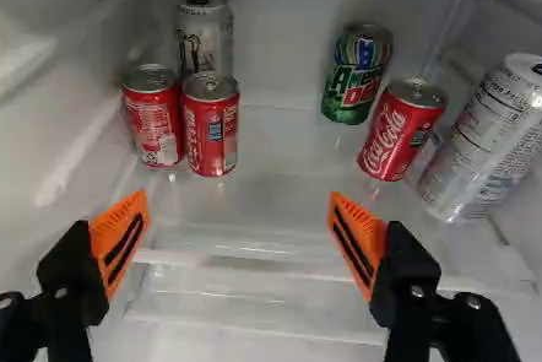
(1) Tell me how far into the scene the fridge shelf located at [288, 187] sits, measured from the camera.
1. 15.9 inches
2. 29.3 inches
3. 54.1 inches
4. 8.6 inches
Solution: 1.
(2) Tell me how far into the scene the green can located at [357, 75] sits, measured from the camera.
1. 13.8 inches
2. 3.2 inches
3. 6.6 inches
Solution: 1.
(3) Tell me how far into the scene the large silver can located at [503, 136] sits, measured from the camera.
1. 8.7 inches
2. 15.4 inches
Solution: 1.
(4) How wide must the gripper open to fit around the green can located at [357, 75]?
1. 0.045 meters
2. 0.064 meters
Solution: 2.
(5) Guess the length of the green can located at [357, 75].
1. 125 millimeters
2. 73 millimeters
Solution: 1.
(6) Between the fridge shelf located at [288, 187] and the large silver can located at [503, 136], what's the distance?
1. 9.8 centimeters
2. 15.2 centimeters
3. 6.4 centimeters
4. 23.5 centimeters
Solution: 4.
